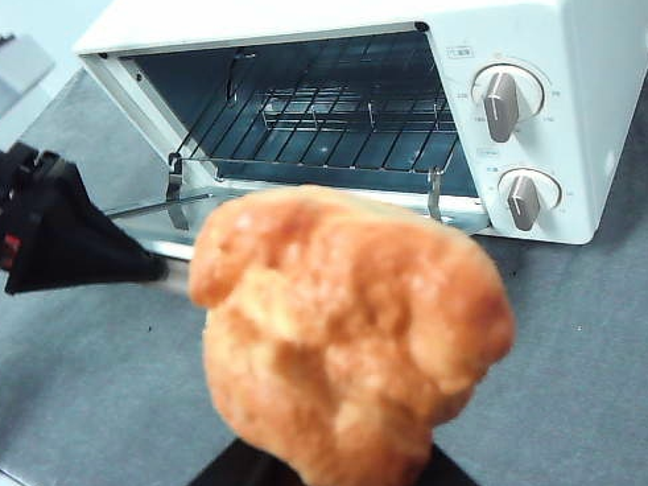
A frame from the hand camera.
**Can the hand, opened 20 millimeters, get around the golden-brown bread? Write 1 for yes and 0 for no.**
0

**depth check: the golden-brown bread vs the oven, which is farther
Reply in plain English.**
It would be the oven.

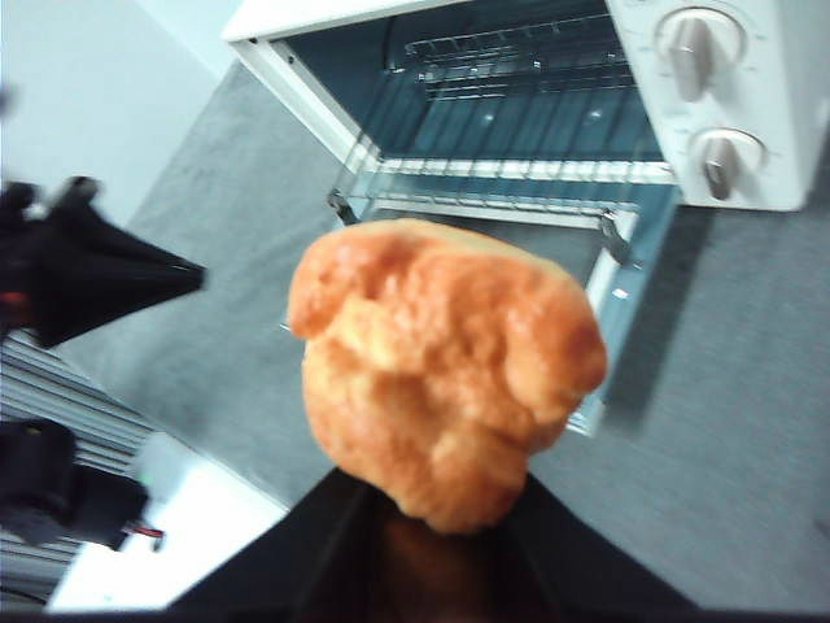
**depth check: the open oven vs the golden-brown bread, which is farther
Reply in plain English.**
It would be the open oven.

